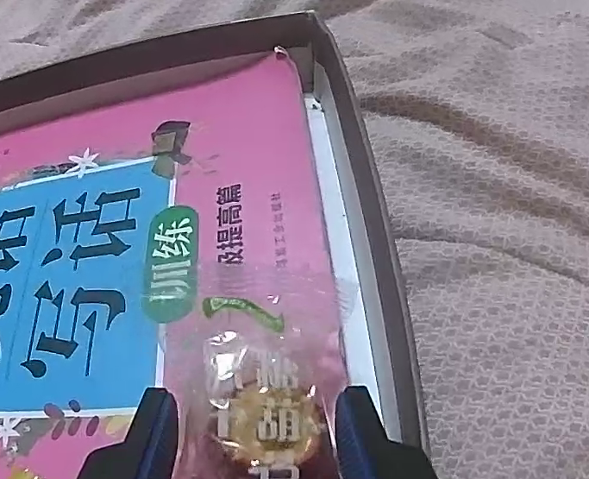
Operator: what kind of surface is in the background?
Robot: A wrinkled, pale pinkish-beige patterned fabric, like a bedsheet.
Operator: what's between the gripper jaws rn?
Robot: A clear plastic packet with white Chinese characters and something round and yellowish-brown inside.
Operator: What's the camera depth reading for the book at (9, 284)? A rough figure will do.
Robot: About 19cm
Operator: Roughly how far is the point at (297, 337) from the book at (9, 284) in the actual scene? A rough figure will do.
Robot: About 12cm
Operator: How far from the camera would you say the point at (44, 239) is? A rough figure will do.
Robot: About 20cm
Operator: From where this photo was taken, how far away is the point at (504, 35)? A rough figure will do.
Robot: About 22cm
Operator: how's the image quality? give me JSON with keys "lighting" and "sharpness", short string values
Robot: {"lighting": "indoor, somewhat dim", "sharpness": "a bit soft"}
